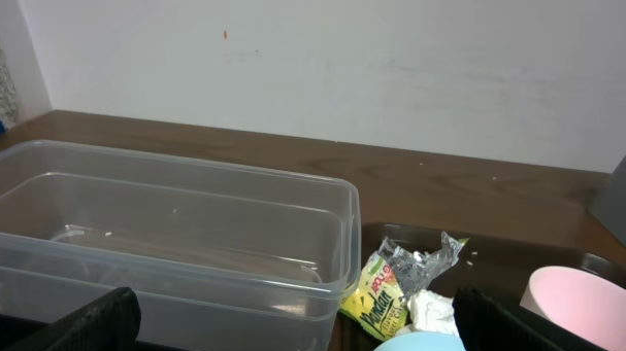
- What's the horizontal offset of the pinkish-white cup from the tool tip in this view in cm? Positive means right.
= 19.6
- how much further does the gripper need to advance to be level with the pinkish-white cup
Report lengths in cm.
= 10.2
